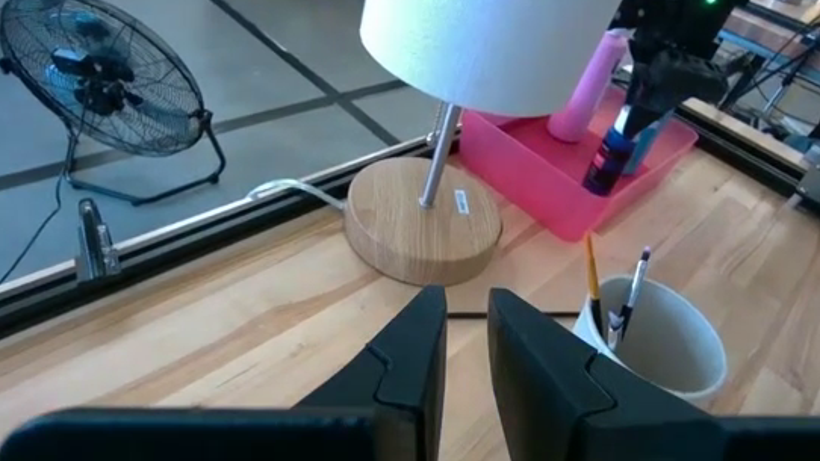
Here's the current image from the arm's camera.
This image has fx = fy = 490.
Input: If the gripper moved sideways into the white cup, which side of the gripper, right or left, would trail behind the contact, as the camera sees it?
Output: left
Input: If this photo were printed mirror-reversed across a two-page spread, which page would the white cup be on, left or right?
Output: left
